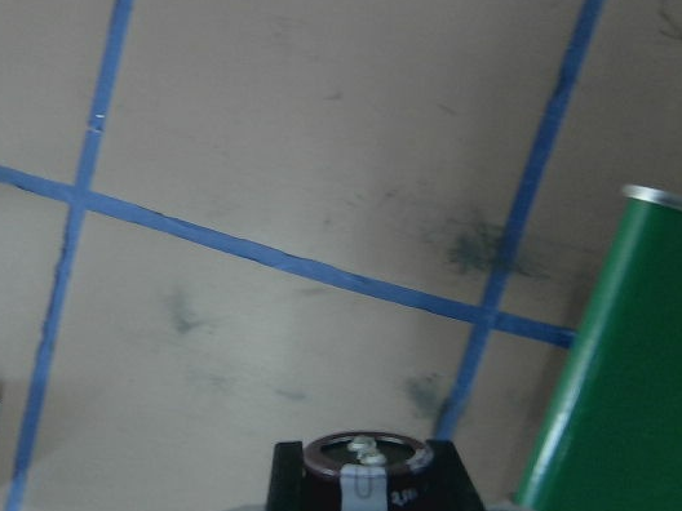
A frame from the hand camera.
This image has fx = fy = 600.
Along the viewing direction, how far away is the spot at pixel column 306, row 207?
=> approximately 33.4 cm
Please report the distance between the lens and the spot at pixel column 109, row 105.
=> approximately 33.4 cm
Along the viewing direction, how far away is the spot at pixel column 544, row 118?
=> approximately 31.8 cm
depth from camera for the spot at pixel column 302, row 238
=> approximately 33.6 cm
